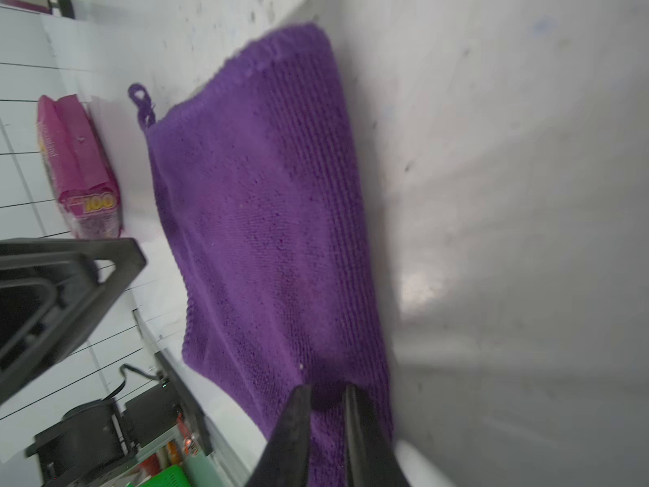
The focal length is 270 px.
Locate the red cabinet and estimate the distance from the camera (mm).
I don't see the red cabinet anywhere in the frame.
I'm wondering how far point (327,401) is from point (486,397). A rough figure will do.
Somewhere around 50 millimeters.
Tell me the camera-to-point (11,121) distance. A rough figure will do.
Approximately 528 millimeters.
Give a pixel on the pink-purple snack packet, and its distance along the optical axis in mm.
(77,169), 323 millimeters
